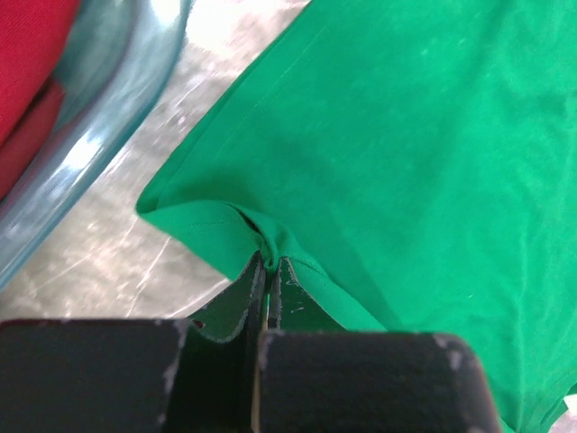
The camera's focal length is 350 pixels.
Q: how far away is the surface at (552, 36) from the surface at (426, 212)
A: Around 5.6 in
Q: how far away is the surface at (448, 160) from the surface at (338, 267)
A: Around 4.3 in
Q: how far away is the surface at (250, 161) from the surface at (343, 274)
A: Around 4.4 in
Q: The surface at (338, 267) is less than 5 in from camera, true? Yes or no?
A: No
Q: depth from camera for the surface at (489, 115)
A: Around 9.7 in
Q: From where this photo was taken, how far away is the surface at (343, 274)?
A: Around 10.3 in
